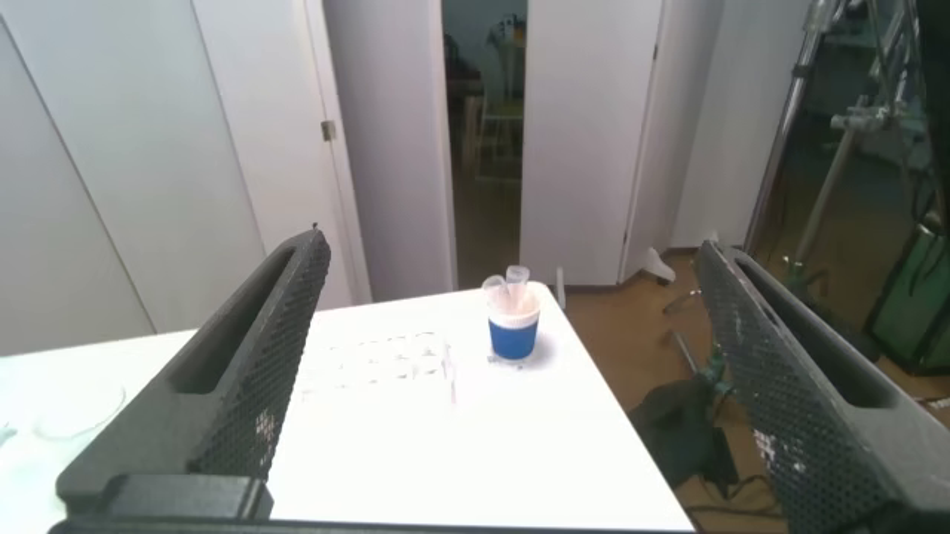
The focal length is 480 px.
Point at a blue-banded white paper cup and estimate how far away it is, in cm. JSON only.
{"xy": [512, 324], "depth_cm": 61.8}
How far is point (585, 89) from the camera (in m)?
1.51
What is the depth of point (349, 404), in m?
0.61
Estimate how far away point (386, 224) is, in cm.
148.2
